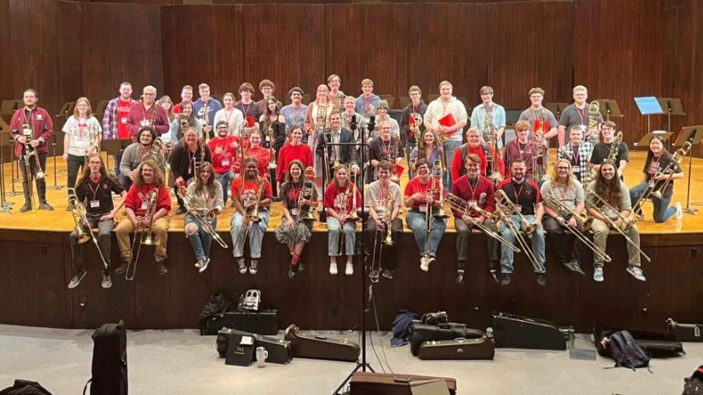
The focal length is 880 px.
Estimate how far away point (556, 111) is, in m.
12.883
